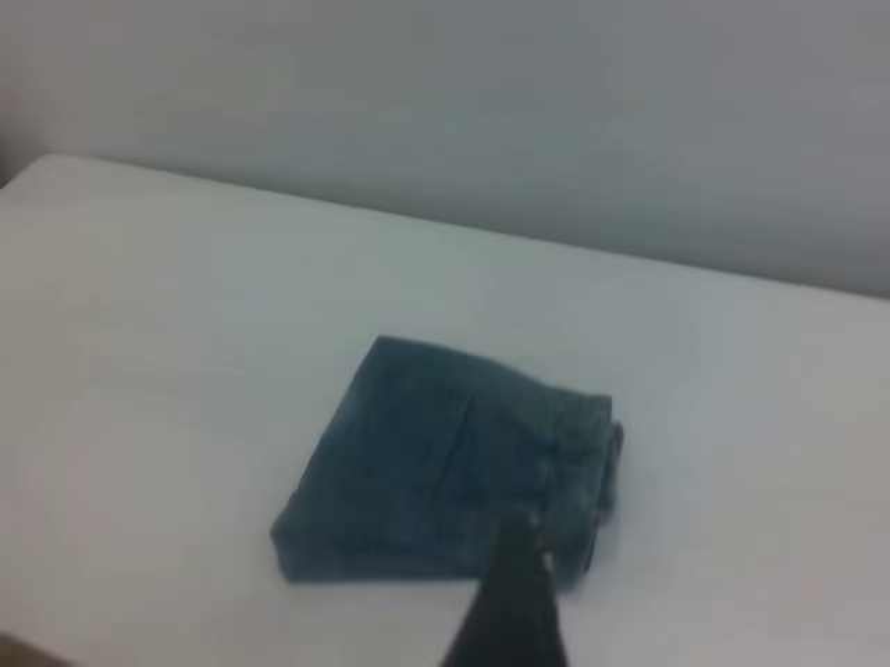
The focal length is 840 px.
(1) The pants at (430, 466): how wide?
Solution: Around 25.6 cm across.
